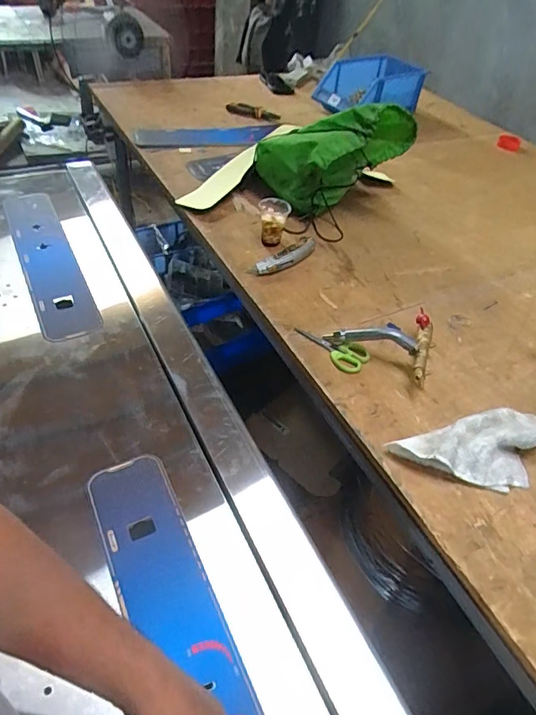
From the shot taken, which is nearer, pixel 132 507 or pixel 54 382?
pixel 132 507

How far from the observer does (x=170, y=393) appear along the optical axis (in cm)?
73.7

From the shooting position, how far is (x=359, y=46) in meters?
1.84

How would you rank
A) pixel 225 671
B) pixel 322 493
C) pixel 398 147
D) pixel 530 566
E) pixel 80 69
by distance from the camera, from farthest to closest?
pixel 80 69
pixel 322 493
pixel 398 147
pixel 530 566
pixel 225 671

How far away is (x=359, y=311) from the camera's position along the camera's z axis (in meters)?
0.86

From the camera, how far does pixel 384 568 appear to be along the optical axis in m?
1.16

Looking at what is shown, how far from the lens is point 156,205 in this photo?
99.18 inches

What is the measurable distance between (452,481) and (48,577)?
495mm

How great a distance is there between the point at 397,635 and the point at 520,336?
75.2 centimetres

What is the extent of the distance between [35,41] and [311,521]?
2201 millimetres

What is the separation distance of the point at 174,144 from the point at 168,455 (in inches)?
38.41

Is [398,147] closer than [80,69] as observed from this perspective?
Yes

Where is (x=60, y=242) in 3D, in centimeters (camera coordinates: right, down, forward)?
(-42.5, -23.7, 98.6)

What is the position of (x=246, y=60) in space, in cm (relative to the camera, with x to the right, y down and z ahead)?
(-11.0, -153.8, 248.5)

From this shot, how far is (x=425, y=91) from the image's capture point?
1713 millimetres

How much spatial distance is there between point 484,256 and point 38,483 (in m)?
0.96

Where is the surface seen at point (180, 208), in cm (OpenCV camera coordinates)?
(-19.4, -32.9, 105.9)

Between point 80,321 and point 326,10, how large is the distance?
7.376 feet

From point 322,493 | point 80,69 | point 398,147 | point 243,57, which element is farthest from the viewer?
point 243,57

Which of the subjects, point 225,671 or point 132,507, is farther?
point 132,507

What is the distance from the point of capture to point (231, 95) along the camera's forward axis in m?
1.53

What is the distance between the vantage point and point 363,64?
1.57 metres

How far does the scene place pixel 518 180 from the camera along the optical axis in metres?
1.31
